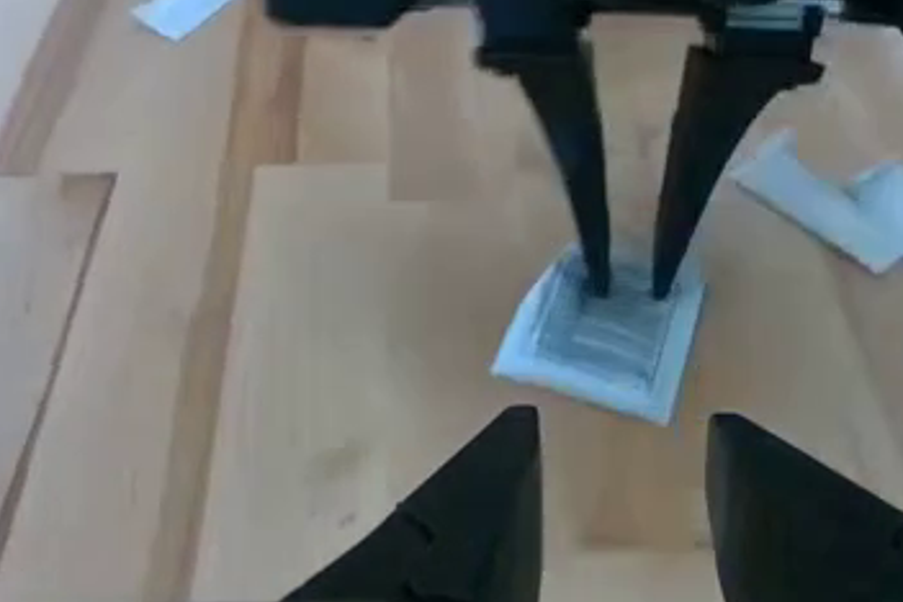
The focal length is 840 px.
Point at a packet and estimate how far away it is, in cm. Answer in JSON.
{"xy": [603, 335], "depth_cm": 23.8}
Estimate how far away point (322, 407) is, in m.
0.219
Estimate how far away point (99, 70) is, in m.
0.301
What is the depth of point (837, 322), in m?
0.247
